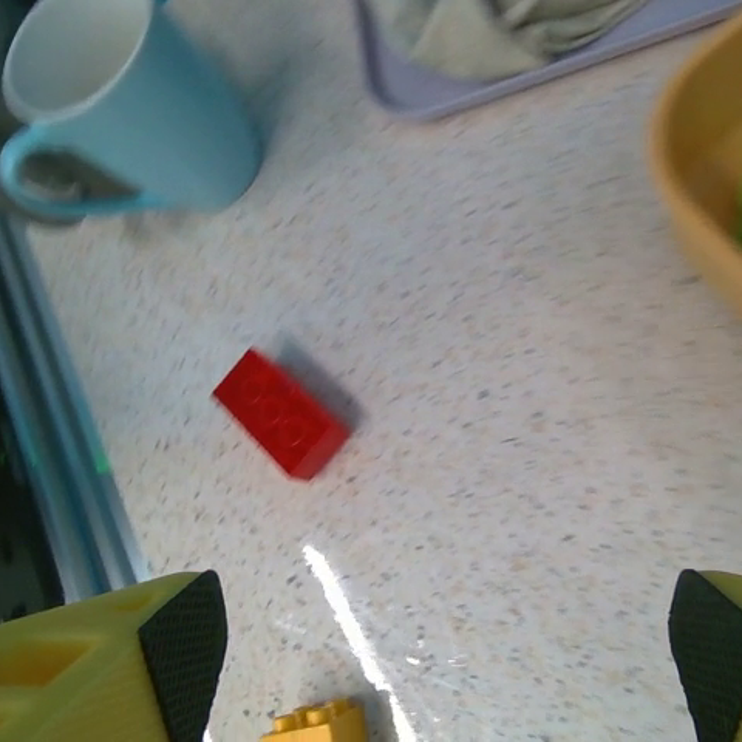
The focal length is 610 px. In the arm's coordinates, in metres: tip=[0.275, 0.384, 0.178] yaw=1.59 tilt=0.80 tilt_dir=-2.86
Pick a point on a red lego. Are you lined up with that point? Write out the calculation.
Red lego: at (283, 411)
Spot straight below the gripper: (556, 580)
Offset right in the image ≈ -0.119 m
Offset up in the image ≈ 0.076 m
Image right, in the arm's axes = (cos(yaw), sin(yaw)) = (cos(1.59), sin(1.59)) = (-0.019, 1.000)
Image up, in the arm's axes = (-sin(yaw), cos(yaw)) = (-1.000, -0.019)
Move = offset right * image right + offset up * image up = -0.119 * (-0.019, 1.000) + 0.076 * (-1.000, -0.019) = (-0.074, -0.120) m
Target = tip + move = (0.275, 0.384) + (-0.074, -0.120) = (0.201, 0.264) m
Length of the move = sqrt((-0.074)^2 + (-0.120)^2) = 0.141 m
Lined up (within 0.02 m)? 0.141 >= 0.02, so no
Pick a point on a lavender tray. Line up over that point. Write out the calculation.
Lavender tray: at (422, 85)
Spot straight below the gripper: (556, 580)
Offset right in the image ≈ -0.053 m
Offset up in the image ≈ 0.257 m
Image right, in the arm's axes = (cos(yaw), sin(yaw)) = (cos(1.59), sin(1.59)) = (-0.019, 1.000)
Image up, in the arm's axes = (-sin(yaw), cos(yaw)) = (-1.000, -0.019)
Move = offset right * image right + offset up * image up = -0.053 * (-0.019, 1.000) + 0.257 * (-1.000, -0.019) = (-0.256, -0.058) m
Target = tip + move = (0.275, 0.384) + (-0.256, -0.058) = (0.019, 0.326) m
Length of the move = sqrt((-0.256)^2 + (-0.058)^2) = 0.262 m
Lined up already (within 0.02 m)? 0.262 >= 0.02, so no
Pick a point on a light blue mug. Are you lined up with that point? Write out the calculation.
Light blue mug: at (129, 108)
Spot straight below the gripper: (556, 580)
Offset right in the image ≈ -0.166 m
Offset up in the image ≈ 0.202 m
Image right, in the arm's axes = (cos(yaw), sin(yaw)) = (cos(1.59), sin(1.59)) = (-0.019, 1.000)
Image up, in the arm's axes = (-sin(yaw), cos(yaw)) = (-1.000, -0.019)
Move = offset right * image right + offset up * image up = -0.166 * (-0.019, 1.000) + 0.202 * (-1.000, -0.019) = (-0.199, -0.170) m
Target = tip + move = (0.275, 0.384) + (-0.199, -0.170) = (0.076, 0.214) m
Length of the move = sqrt((-0.199)^2 + (-0.170)^2) = 0.262 m
Lined up (within 0.02 m)? 0.262 >= 0.02, so no
